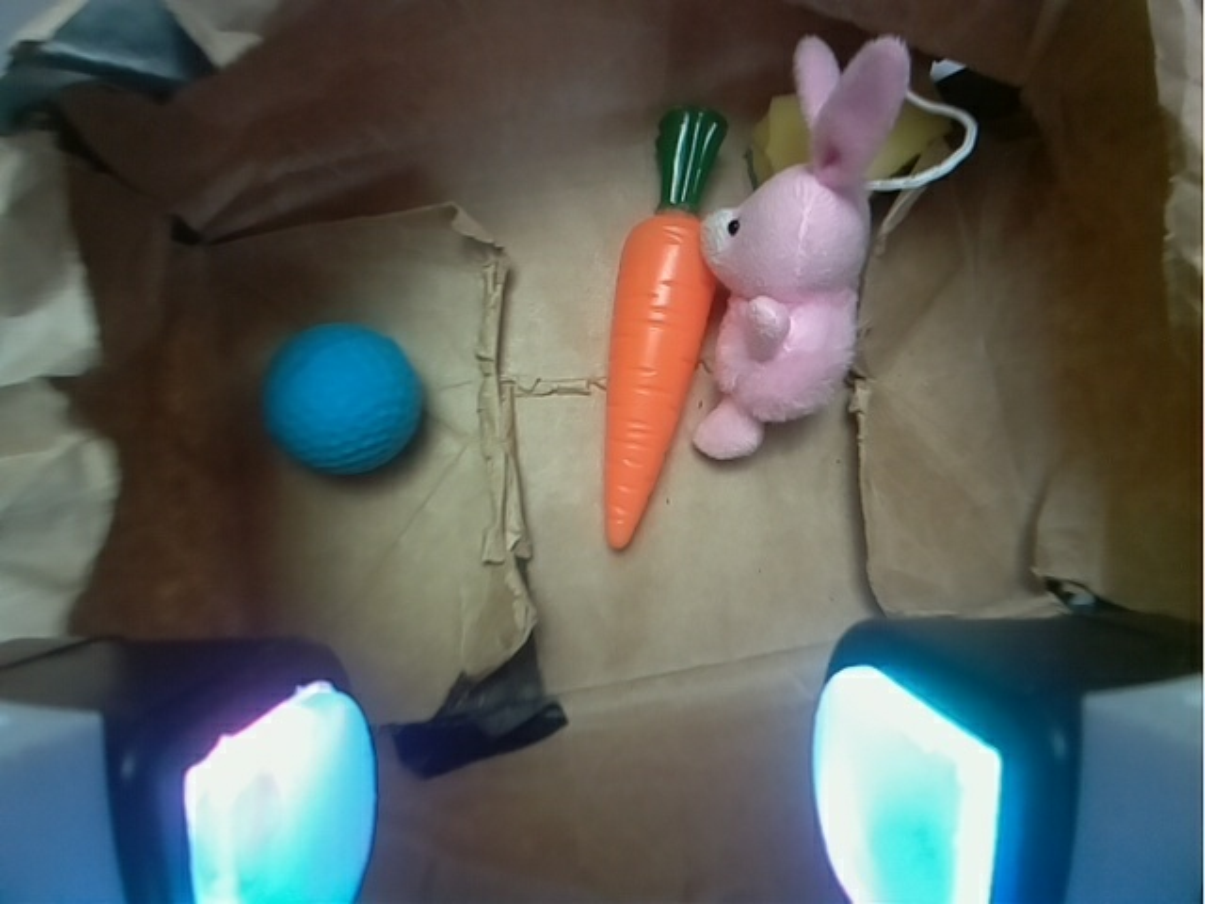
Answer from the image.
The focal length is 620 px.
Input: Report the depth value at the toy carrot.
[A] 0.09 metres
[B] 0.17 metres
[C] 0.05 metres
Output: B
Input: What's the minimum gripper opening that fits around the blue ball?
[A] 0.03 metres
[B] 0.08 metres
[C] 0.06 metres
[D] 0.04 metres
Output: D
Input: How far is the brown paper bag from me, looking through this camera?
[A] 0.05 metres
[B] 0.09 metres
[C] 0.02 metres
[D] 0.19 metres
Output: D
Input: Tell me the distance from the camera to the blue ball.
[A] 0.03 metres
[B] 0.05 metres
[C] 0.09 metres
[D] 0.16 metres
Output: D
